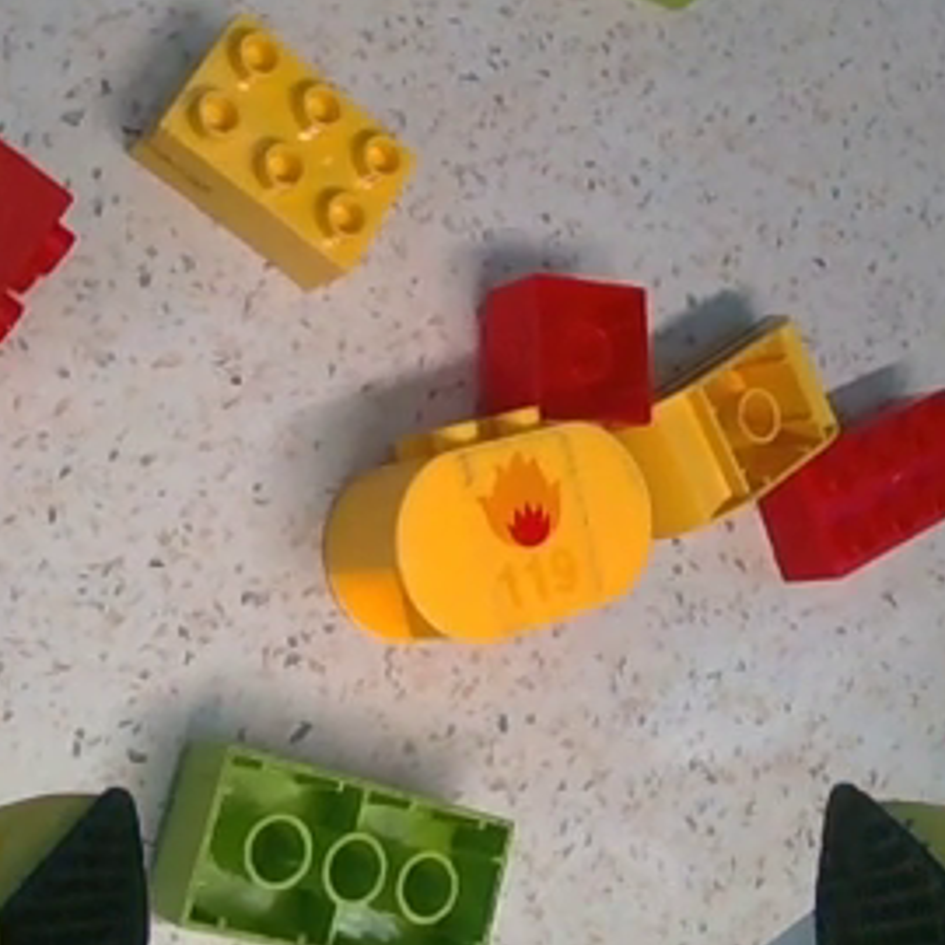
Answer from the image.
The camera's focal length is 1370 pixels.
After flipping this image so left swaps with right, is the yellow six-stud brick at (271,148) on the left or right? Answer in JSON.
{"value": "right"}
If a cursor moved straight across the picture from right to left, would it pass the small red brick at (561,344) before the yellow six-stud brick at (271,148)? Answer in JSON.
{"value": "yes"}
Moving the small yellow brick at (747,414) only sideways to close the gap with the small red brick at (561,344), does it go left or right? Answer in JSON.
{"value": "left"}
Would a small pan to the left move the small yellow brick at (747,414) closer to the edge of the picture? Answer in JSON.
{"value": "yes"}
